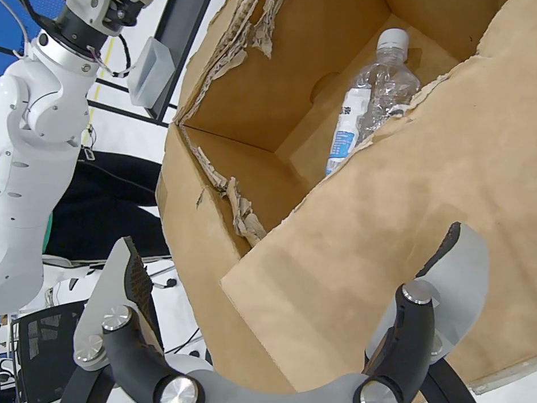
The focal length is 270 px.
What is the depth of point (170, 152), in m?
0.29
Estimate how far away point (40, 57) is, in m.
0.31
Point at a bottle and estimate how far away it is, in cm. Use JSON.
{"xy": [384, 88], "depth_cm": 25.4}
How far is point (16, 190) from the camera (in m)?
0.36
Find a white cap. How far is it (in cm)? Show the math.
Location: (391, 37)
Opposite edges: (379, 37), (408, 41)
Size in the image = √((408 - 379)² + (41 - 37)²) = 29 px
Real size ≈ 2.9 cm
Depth = focal length × real size / size in the image = 270 × 2.9 / 29 = 27.0 cm
